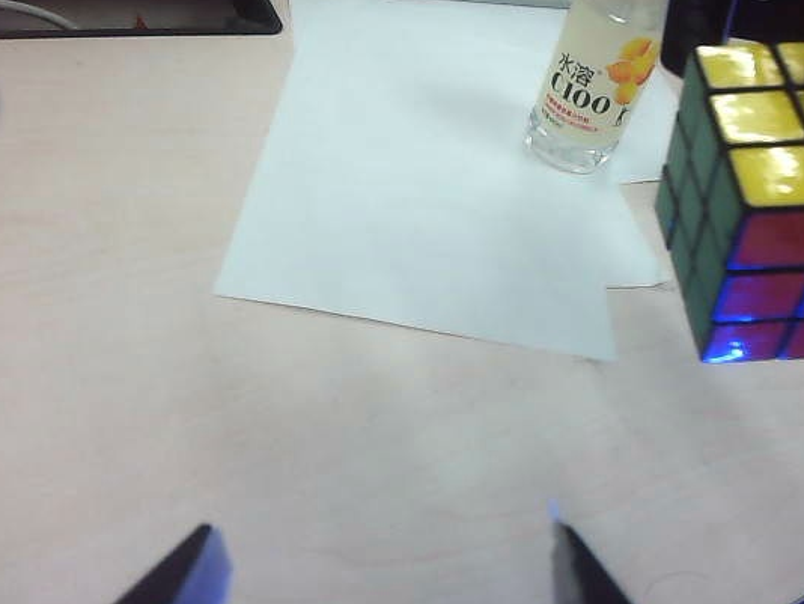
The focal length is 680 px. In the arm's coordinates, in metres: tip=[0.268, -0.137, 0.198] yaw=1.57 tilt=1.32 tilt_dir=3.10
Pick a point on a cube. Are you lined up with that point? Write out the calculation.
Cube: at (788, 201)
Spot straight below the gripper: below the picture
Offset right in the picture ≈ 0.074 m
Offset up in the picture ≈ 0.069 m
Picture right, in the arm's axes = (cos(yaw), sin(yaw)) = (cos(1.57), sin(1.57)) = (0.001, 1.000)
Picture up, in the arm's axes = (-sin(yaw), cos(yaw)) = (-1.000, 0.001)
Move = offset right × picture right + offset up × picture up = 0.074 × (0.001, 1.000) + 0.069 × (-1.000, 0.001) = (-0.069, 0.074) m
Goal = tip + move = (0.268, -0.137) + (-0.069, 0.074) = (0.199, -0.063) m
Length of the move = √((-0.069)² + 0.074²) = 0.101 m
Lined up (within 0.02 m)? 0.101 ≥ 0.02, so no
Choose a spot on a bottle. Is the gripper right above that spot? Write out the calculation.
Bottle: at (607, 50)
Spot straight below the gripper: below the picture
Offset right in the picture ≈ 0.112 m
Offset up in the picture ≈ 0.337 m
Picture right, in the arm's axes = (cos(yaw), sin(yaw)) = (cos(1.57), sin(1.57)) = (0.001, 1.000)
Picture up, in the arm's axes = (-sin(yaw), cos(yaw)) = (-1.000, 0.001)
Move = offset right × picture right + offset up × picture up = 0.112 × (0.001, 1.000) + 0.337 × (-1.000, 0.001) = (-0.337, 0.112) m
Goal = tip + move = (0.268, -0.137) + (-0.337, 0.112) = (-0.069, -0.025) m
Length of the move = √((-0.337)² + 0.112²) = 0.355 m
Lined up (within 0.02 m)? 0.355 ≥ 0.02, so no
